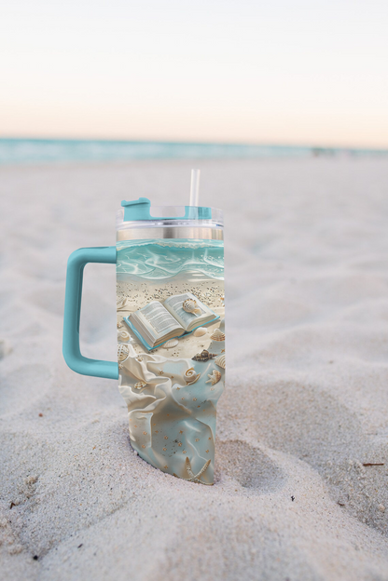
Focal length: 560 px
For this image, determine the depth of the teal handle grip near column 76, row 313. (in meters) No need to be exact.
around 0.57 meters
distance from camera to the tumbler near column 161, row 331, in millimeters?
around 498 millimeters
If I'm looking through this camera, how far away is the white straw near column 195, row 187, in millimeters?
around 529 millimeters
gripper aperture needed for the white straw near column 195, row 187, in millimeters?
around 8 millimeters
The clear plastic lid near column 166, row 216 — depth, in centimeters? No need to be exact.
around 50 centimeters
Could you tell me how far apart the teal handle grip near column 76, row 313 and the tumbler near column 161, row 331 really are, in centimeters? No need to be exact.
around 11 centimeters
